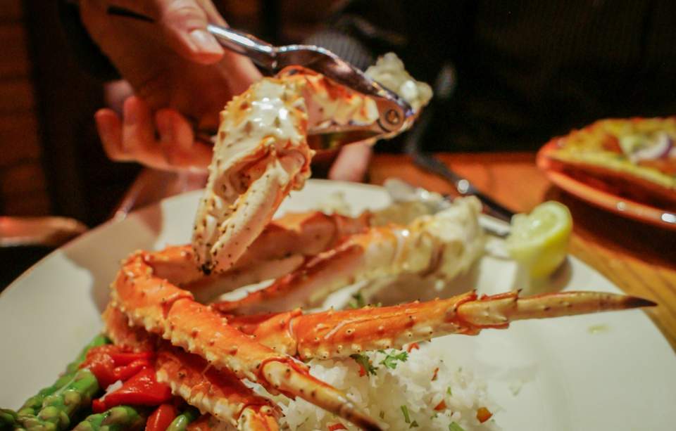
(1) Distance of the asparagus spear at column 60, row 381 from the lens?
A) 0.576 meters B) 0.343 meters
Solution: B
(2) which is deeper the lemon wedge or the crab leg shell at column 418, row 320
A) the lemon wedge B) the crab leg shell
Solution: A
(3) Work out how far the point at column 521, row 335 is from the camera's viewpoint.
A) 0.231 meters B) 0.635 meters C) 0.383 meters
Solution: C
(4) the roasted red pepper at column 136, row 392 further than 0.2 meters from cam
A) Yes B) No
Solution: A
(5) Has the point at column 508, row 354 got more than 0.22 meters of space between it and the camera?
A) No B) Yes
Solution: B
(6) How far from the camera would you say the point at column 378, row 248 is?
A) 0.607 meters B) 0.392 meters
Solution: B
